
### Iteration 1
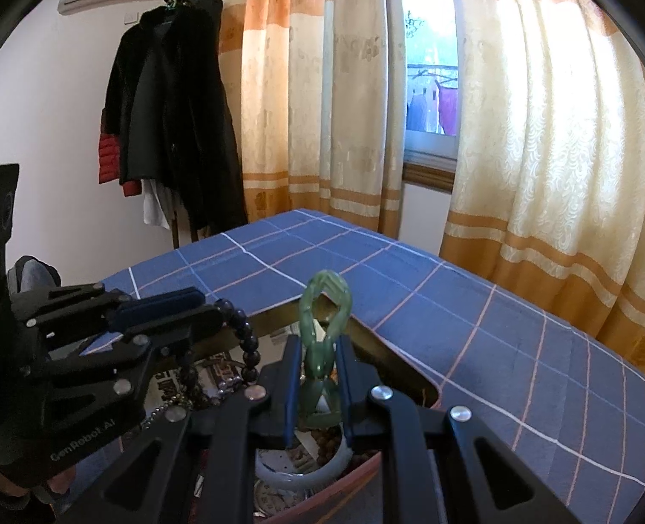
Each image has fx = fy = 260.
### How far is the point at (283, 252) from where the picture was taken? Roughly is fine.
Approx. 400 millimetres.

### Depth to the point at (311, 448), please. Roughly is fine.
Approx. 147 millimetres.

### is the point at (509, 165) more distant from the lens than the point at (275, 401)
Yep.

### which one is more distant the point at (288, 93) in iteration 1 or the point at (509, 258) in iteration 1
The point at (288, 93) in iteration 1.

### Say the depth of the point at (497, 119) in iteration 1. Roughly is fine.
Approx. 463 millimetres.


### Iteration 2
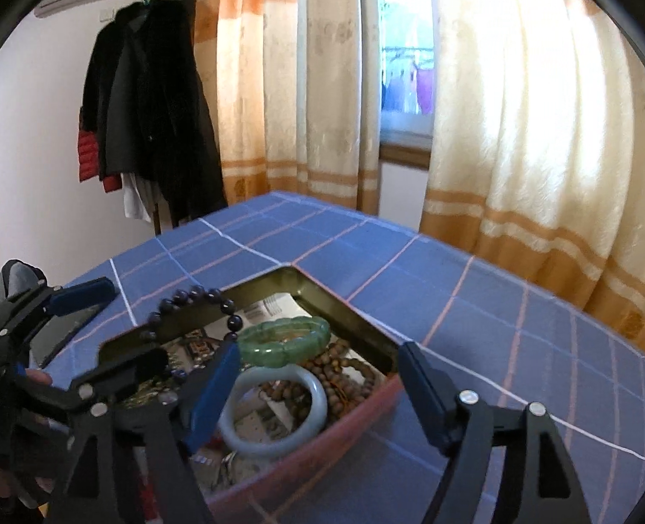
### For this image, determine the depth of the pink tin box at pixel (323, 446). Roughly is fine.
Approx. 110 millimetres.

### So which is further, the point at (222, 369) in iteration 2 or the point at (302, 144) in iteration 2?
The point at (302, 144) in iteration 2.

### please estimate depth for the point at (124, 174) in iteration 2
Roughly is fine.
Approx. 740 millimetres.

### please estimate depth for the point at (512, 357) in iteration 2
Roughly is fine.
Approx. 192 millimetres.

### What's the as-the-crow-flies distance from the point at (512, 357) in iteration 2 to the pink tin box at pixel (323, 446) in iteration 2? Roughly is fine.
Approx. 203 millimetres.

